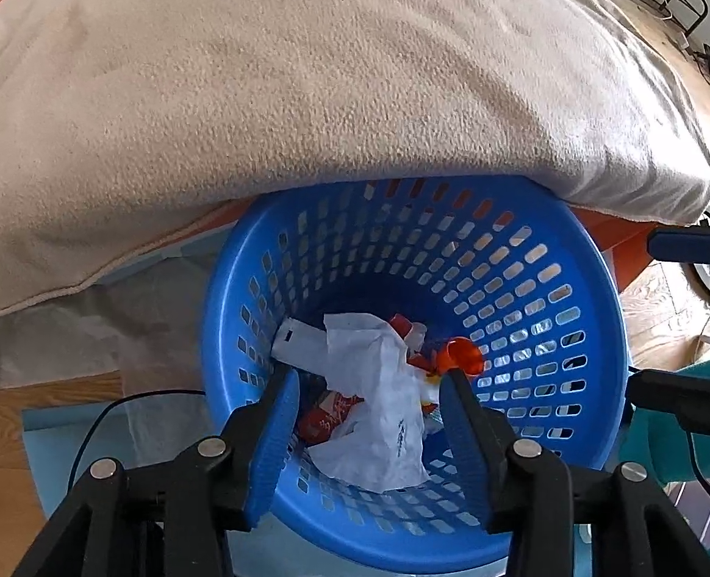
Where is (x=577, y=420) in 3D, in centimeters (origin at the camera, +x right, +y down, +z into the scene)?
(14.8, 8.9, 20.9)

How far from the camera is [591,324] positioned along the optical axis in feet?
0.732

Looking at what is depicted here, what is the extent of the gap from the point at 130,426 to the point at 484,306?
1.364ft

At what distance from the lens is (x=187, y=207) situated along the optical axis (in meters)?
0.140

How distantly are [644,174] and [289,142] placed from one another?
9.50 inches

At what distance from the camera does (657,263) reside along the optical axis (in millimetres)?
588

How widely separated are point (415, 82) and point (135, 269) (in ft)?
1.300

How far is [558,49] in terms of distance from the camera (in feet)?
0.647

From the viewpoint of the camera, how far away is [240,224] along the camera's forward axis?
185 mm

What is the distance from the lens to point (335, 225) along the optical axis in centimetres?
28.3

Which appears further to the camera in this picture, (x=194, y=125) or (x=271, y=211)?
(x=271, y=211)

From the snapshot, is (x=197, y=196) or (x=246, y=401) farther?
(x=246, y=401)

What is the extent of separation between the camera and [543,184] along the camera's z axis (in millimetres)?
206

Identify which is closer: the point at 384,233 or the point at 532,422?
the point at 532,422

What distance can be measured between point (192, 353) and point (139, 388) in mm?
82

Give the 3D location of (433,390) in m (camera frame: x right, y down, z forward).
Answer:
(0.074, 0.096, 0.343)

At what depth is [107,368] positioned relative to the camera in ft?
1.242
